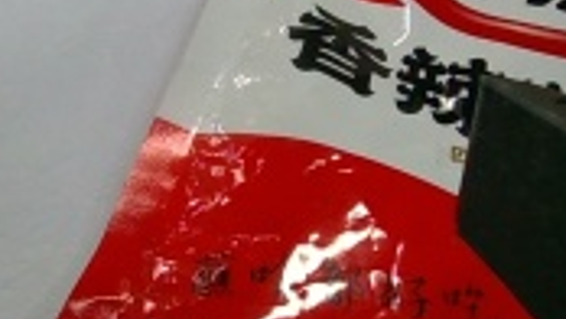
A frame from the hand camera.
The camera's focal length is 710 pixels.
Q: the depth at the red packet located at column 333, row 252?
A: Somewhere near 14.2 cm.
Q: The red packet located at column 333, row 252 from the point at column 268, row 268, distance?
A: That's roughly 1.3 cm.
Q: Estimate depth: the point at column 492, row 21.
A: Depth: 19.3 cm.
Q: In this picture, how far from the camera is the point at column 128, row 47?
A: I'd say 17.9 cm.
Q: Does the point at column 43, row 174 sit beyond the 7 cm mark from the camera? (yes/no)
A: yes
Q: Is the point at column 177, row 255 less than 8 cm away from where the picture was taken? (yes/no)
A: no
